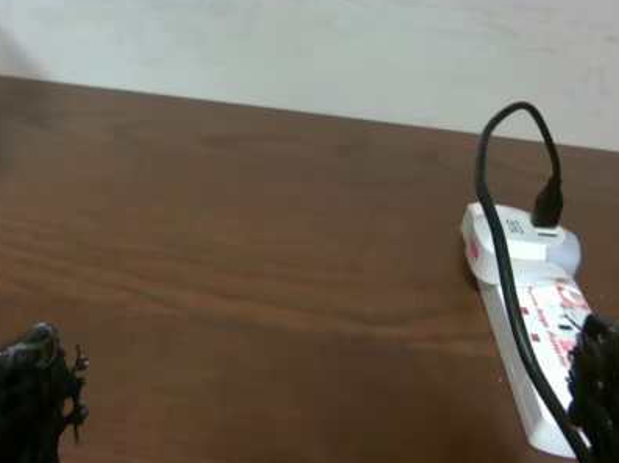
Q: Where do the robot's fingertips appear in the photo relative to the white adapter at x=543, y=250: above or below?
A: below
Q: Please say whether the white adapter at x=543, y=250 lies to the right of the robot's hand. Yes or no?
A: yes
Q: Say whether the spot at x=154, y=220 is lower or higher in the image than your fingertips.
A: higher
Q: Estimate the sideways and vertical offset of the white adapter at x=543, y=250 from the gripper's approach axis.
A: right by 0.154 m, then down by 0.105 m
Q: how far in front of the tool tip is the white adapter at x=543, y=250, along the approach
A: 0.215 m
